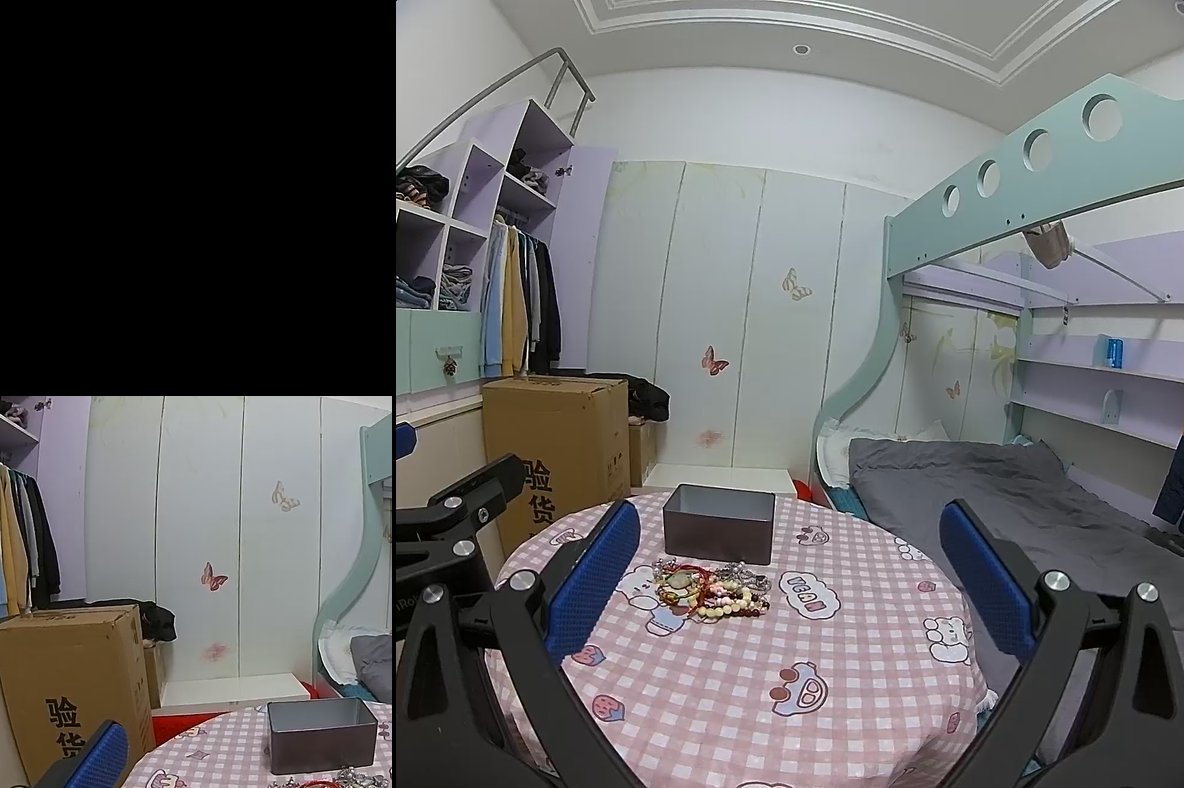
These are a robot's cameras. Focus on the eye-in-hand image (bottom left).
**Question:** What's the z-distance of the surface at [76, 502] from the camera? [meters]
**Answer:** Roughly 1.562 meters

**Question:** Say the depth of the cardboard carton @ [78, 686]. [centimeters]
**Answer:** Roughly 97.4 centimeters

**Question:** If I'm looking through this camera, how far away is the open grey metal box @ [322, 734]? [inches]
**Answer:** Roughly 15.4 inches

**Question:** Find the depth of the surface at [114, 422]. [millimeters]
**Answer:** Roughly 1583 millimeters

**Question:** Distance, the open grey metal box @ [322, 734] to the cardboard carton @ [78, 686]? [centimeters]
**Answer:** Roughly 77.4 centimeters

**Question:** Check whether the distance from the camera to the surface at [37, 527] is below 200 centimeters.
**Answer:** Yep

